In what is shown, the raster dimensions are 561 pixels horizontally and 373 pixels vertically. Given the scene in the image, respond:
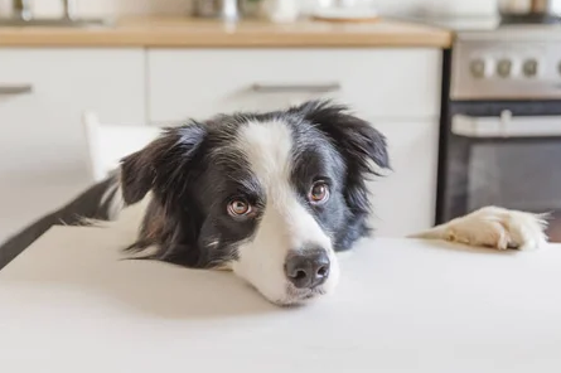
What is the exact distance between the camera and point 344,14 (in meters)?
2.68

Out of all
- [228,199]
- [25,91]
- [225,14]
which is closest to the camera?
[228,199]

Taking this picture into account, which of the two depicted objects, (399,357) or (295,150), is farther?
(295,150)

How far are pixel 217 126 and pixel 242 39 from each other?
1095 mm

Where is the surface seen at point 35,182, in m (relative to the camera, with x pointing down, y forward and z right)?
(-0.01, 2.32, -0.77)

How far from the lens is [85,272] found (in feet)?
3.30

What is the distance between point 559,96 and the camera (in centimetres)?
237

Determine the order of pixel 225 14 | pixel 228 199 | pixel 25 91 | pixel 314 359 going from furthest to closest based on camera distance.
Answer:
pixel 225 14
pixel 25 91
pixel 228 199
pixel 314 359

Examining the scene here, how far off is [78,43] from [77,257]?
50.4 inches

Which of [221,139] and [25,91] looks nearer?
[221,139]

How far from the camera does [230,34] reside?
2.22m

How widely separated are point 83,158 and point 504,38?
1375mm

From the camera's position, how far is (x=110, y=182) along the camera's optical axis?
1496 mm

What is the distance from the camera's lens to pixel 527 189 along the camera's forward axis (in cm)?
243

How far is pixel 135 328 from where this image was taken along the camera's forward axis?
0.82m

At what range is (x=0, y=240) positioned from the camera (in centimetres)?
234

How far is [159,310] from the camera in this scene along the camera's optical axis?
2.87ft

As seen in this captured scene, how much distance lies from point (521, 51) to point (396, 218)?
67cm

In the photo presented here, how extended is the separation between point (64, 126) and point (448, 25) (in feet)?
4.29

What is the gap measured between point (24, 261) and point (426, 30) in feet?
5.31

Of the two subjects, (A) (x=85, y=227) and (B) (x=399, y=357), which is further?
(A) (x=85, y=227)

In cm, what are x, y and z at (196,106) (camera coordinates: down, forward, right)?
(-25, 229, -26)

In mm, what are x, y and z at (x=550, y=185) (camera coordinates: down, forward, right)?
(-2, 2433, 895)
